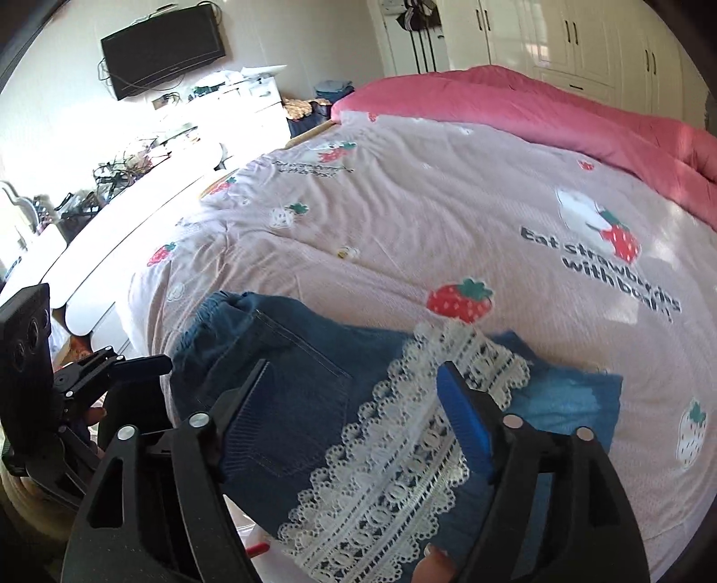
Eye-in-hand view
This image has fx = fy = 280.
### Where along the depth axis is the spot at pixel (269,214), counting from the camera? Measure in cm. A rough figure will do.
Measured from the camera, the spot at pixel (269,214) is 43 cm away.

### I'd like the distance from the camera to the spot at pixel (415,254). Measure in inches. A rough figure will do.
Along the camera's viewing axis, the spot at pixel (415,254) is 12 in out.

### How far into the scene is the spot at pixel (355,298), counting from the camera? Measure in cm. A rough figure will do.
The estimated depth of the spot at pixel (355,298) from the camera is 28 cm.

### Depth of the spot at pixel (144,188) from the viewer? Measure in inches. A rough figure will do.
From where the picture was taken, the spot at pixel (144,188) is about 38 in away.

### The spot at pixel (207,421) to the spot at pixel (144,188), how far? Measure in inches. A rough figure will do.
The segment joining the spot at pixel (207,421) and the spot at pixel (144,188) has a length of 57 in.

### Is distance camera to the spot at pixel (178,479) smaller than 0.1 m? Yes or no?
Yes.

